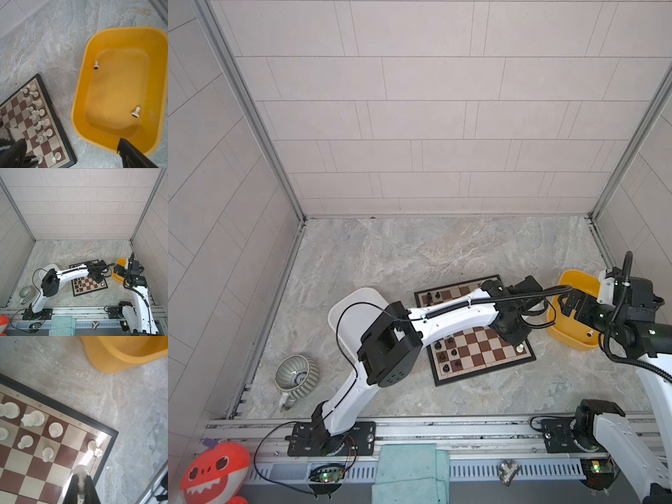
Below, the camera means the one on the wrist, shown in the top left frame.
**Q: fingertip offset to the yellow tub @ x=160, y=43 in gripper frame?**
18.3 cm to the right / 8.1 cm up / 14.8 cm forward

